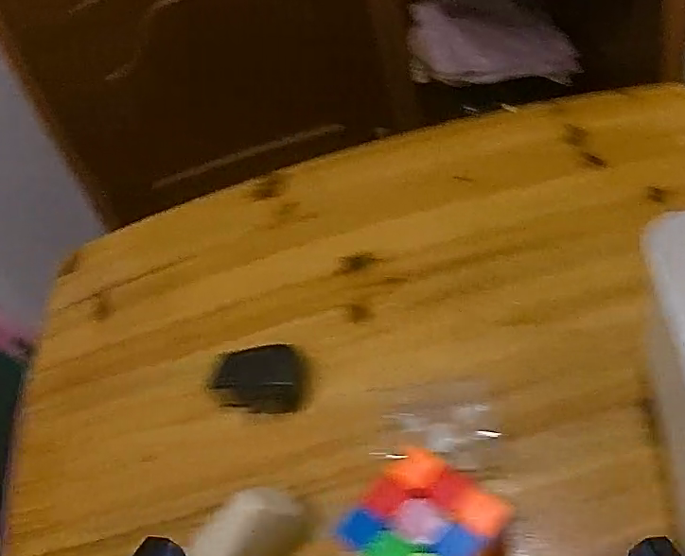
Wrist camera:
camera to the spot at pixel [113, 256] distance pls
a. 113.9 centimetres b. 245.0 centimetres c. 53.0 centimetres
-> c
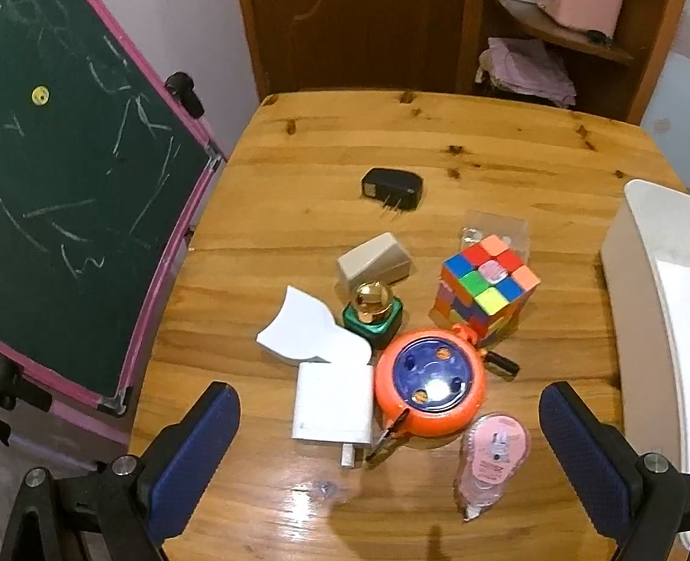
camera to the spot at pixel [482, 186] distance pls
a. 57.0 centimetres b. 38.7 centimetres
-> b
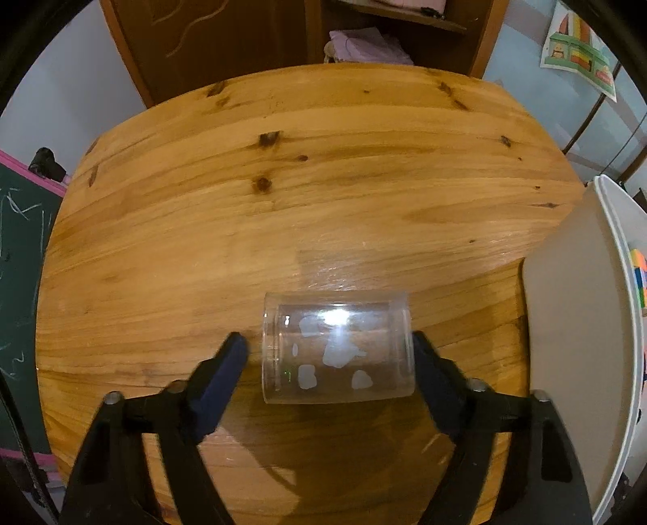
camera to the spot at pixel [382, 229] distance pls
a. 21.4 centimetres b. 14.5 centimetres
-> b
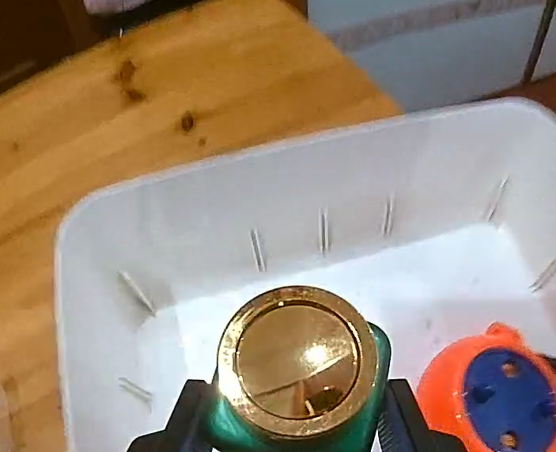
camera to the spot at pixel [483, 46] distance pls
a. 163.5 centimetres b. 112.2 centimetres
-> b
